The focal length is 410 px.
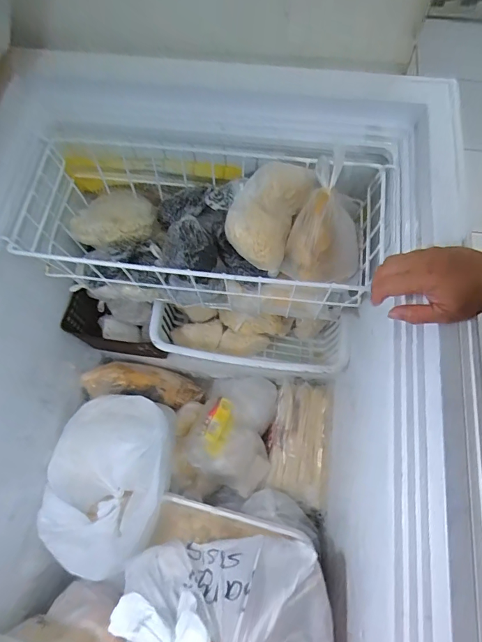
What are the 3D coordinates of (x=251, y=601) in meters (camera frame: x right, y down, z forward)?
(0.013, 0.350, 0.512)

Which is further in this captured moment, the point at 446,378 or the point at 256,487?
the point at 256,487

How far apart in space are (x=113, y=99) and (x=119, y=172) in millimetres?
117

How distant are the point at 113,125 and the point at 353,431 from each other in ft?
2.021

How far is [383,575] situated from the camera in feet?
1.569

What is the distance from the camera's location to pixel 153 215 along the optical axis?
71.3cm

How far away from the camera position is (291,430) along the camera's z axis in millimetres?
840

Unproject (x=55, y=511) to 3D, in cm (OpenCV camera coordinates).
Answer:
(-32.3, 33.1, 71.4)

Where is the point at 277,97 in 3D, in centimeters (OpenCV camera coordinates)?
(5.2, -31.8, 58.4)

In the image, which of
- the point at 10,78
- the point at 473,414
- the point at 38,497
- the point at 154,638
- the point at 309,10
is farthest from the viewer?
the point at 38,497

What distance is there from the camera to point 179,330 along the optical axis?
830mm

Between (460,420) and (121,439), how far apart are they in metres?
0.565

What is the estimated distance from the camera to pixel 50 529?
0.702 meters

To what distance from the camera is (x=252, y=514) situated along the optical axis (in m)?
0.735

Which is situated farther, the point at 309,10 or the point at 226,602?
the point at 309,10

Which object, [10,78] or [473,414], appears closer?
[473,414]

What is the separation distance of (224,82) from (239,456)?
2.090 feet

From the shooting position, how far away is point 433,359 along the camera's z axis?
0.429 m

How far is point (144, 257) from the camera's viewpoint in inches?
26.13

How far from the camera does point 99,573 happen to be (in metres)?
0.697

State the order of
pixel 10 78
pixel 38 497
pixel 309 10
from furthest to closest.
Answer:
pixel 38 497 > pixel 309 10 > pixel 10 78

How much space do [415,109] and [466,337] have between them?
1.110ft

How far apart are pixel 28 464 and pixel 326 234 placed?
655 millimetres
